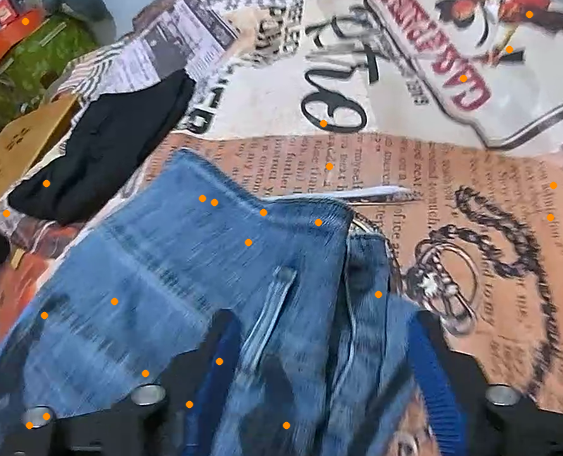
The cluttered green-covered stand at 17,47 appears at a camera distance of 45.8 inches.
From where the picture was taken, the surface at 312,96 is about 12.7 inches away.
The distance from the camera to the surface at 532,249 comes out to 8.2 inches.
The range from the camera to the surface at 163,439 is 2.6 inches.
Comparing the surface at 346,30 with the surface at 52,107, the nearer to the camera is the surface at 346,30.
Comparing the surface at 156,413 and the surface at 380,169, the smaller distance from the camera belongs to the surface at 156,413.
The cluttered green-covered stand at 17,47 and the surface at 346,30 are 56.1 inches apart.
